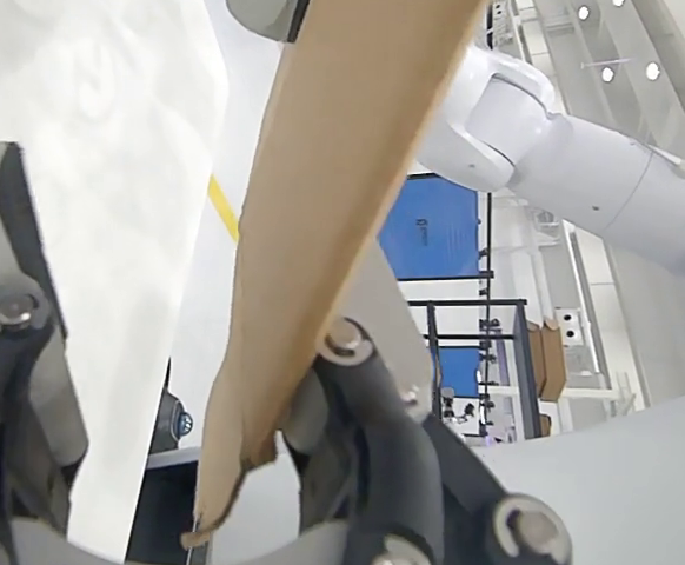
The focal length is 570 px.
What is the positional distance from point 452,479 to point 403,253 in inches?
165.07

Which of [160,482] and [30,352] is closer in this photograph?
[30,352]

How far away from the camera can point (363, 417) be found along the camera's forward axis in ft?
0.288

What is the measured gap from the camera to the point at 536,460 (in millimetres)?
526

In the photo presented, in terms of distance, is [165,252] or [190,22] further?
[190,22]

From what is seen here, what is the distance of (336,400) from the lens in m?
0.091

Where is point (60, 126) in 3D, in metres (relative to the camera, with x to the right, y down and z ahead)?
(-0.171, -0.095, 0.313)

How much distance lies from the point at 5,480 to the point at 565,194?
545 millimetres

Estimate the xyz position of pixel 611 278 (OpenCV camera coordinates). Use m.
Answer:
(2.250, -0.063, 5.533)

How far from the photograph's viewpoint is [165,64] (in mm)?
475

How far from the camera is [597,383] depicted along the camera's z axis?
5484 mm

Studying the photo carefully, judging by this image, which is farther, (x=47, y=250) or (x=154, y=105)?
(x=154, y=105)

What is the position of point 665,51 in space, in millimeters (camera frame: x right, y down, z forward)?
(2713, -1961, 5256)

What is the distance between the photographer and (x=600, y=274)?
553.8 centimetres

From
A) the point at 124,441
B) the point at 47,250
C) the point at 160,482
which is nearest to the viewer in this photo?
the point at 47,250

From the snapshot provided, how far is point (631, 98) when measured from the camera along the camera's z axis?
5574mm

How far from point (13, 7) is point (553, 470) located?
51.2 centimetres

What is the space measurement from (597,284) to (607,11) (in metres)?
2.518

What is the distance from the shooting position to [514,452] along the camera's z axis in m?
0.549

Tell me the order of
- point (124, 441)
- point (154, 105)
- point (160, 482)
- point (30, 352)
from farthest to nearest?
point (160, 482)
point (154, 105)
point (124, 441)
point (30, 352)

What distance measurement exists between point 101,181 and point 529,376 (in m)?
2.204

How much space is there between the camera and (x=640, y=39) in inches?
215.40

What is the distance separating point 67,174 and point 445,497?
315 mm
